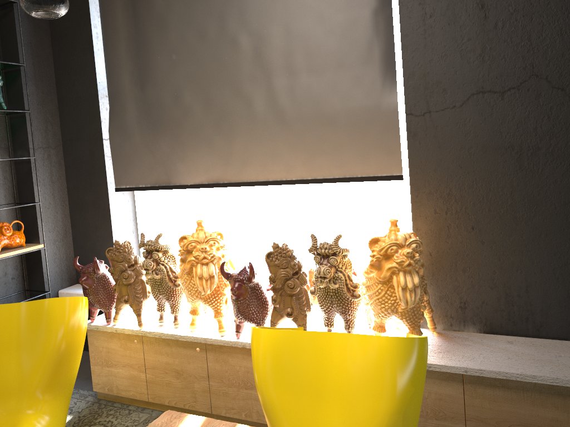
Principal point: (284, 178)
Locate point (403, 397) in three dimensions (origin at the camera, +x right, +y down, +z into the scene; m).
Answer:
(0.38, 0.71, 1.59)

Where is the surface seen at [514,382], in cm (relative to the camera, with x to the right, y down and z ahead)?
(97, 87, 209)

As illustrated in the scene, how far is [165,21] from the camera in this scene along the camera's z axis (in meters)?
3.39

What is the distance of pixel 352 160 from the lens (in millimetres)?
2940

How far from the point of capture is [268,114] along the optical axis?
10.3 feet

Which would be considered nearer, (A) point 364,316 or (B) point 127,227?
(A) point 364,316

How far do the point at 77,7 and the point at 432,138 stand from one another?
2841 mm

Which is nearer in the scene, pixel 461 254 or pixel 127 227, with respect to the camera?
pixel 461 254

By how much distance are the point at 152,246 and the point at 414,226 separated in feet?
4.78

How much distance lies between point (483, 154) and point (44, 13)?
81.1 ft

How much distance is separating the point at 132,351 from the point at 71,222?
143cm

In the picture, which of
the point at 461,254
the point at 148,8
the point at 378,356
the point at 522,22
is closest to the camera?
the point at 378,356

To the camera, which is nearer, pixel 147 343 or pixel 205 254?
pixel 205 254

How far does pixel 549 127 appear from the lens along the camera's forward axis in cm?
230

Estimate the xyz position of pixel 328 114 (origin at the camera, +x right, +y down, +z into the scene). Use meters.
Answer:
(0.26, -0.38, 2.97)

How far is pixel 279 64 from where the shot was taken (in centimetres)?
308

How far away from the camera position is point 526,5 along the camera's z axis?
7.51ft

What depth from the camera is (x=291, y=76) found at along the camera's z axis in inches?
120

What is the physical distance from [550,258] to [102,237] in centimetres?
308

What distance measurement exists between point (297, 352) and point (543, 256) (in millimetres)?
1357

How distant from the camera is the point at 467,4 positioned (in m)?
2.40

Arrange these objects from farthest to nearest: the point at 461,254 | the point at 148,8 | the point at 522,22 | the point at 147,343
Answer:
the point at 148,8 → the point at 147,343 → the point at 461,254 → the point at 522,22

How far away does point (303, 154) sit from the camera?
3.07 m
